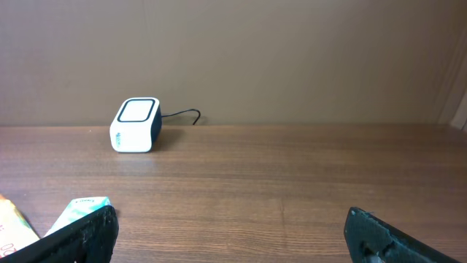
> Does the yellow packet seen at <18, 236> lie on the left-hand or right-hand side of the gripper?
Left.
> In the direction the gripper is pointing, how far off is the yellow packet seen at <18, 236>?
5 inches.
